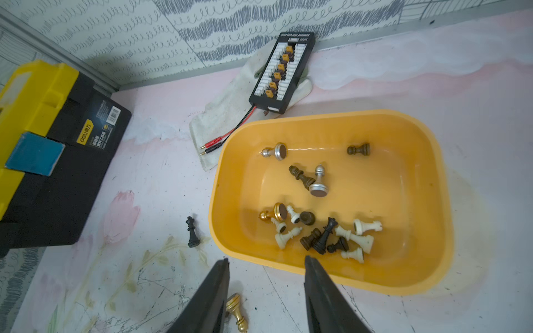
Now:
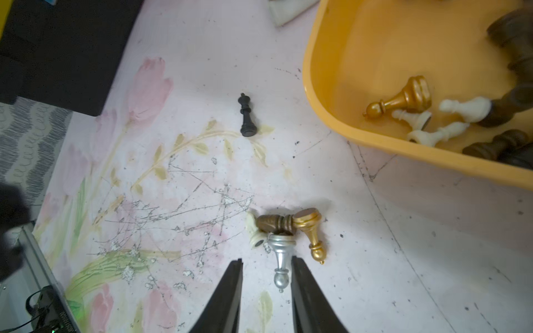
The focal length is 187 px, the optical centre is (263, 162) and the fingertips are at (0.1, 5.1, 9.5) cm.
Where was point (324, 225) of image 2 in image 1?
[245, 303]
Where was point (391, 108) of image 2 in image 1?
[270, 217]
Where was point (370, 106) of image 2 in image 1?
[261, 213]
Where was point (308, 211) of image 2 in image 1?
[232, 296]
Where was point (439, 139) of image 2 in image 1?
[287, 238]
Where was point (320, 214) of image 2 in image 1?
[239, 297]
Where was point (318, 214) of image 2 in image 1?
[237, 298]
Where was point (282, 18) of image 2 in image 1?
[208, 166]
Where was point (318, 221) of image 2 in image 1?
[240, 302]
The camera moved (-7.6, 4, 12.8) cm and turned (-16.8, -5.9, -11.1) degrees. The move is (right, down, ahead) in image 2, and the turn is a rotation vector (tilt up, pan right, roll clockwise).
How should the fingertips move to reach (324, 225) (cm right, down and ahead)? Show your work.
Same point in image 1: (245, 303)
Lens distortion: small
Without the rotation = (245, 303) rotated by (16.8, 5.9, 11.1) degrees = (248, 227)
Parallax in x = 248 − 324 = -76 px
Pixels from centre = 248 − 263 = -15 px
Depth = (focal length × move right − pixels from centre × move ahead) / parallax = (187 × (-7.6) − (-15) × 12.8) / (-76) = (-1421.2 − (-192)) / (-76) = -1229.2 / (-76) = 16.2 cm
Right of the camera ≈ 5.3 cm
Down from the camera ≈ 5.0 cm
Offset = (right, down, depth) − fingertips = (5.3, 5.0, 16.2) − (0.1, 5.1, 9.5) = (5.2, -0.1, 6.7) cm
Is that point where the fingertips would close? no
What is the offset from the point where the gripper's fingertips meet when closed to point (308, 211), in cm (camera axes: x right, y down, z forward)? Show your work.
Same point in image 1: (232, 296)
Lens distortion: small
Without the rotation = (232, 296) rotated by (16.8, 5.9, 11.1) degrees = (238, 220)
Parallax in x = 238 − 308 = -70 px
Pixels from centre = 238 − 263 = -25 px
Depth = (focal length × move right − pixels from centre × move ahead) / parallax = (187 × (-7.6) − (-25) × 12.8) / (-70) = (-1421.2 − (-320)) / (-70) = -1101.2 / (-70) = 15.7 cm
Right of the camera ≈ 3.8 cm
Down from the camera ≈ 3.8 cm
Offset = (right, down, depth) − fingertips = (3.8, 3.8, 15.7) − (0.1, 5.1, 9.5) = (3.7, -1.3, 6.2) cm
Is that point where the fingertips would close? no
